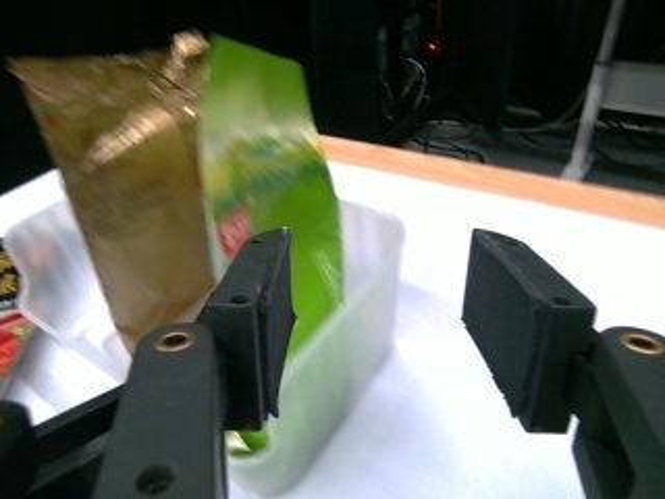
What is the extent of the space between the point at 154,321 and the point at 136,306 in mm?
12

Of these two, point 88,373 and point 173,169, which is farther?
point 88,373

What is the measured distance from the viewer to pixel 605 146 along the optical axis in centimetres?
175.0

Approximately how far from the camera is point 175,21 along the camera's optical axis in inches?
53.53

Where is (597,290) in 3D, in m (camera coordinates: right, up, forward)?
(0.183, -0.028, 0.307)

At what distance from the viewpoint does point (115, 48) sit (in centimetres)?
122.3

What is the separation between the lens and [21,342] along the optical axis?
305mm

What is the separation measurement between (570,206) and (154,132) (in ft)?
1.205

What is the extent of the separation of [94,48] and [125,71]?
120.4cm

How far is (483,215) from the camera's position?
0.391 metres

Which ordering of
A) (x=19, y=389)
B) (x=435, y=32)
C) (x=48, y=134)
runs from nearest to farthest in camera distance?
(x=48, y=134)
(x=19, y=389)
(x=435, y=32)

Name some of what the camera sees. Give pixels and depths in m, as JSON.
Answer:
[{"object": "green packet", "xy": [264, 177], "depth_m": 0.206}, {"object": "tub", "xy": [358, 312], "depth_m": 0.215}]

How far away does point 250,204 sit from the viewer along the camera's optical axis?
0.640 feet

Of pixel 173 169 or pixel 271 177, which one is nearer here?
pixel 173 169

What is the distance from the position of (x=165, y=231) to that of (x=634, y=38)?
192.0 centimetres

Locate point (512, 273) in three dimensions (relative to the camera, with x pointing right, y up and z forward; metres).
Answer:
(0.033, -0.004, 0.081)

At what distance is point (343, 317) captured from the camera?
202 mm

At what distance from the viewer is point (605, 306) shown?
296mm
